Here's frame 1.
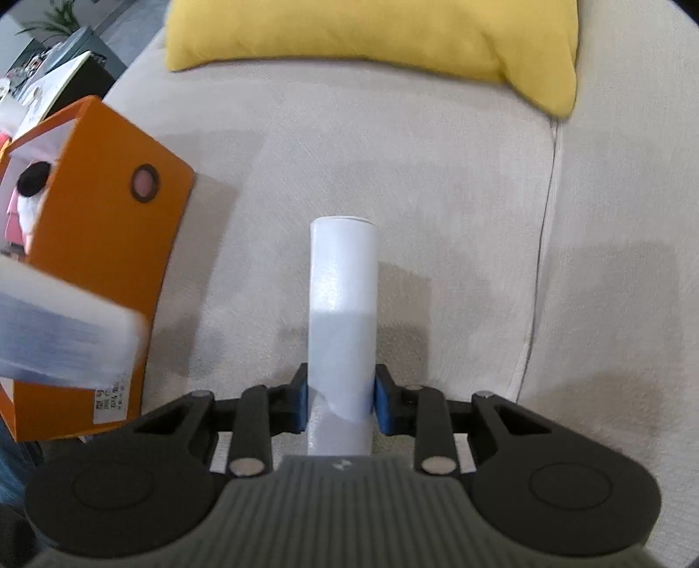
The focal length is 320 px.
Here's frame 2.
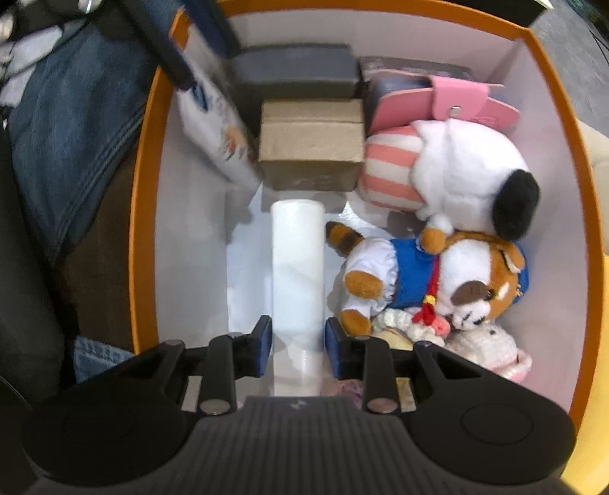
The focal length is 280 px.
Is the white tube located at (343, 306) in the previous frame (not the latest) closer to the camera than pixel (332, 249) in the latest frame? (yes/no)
Yes
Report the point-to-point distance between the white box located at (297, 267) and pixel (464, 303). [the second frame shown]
11.5 centimetres
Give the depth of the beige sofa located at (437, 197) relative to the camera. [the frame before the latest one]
21.4 centimetres
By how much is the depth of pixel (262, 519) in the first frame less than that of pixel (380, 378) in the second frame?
2.8 centimetres
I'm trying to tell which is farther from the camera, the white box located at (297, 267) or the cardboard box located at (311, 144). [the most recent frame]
The cardboard box
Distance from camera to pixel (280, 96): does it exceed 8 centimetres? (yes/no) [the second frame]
Yes
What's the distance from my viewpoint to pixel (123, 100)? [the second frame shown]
18.8 centimetres
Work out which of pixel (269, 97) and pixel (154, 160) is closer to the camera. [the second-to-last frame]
Pixel (154, 160)
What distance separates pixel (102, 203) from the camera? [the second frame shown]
22.9 centimetres
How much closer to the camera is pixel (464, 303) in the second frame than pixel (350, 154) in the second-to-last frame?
7.5 centimetres
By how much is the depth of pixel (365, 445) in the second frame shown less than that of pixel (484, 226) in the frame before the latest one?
15.6 centimetres
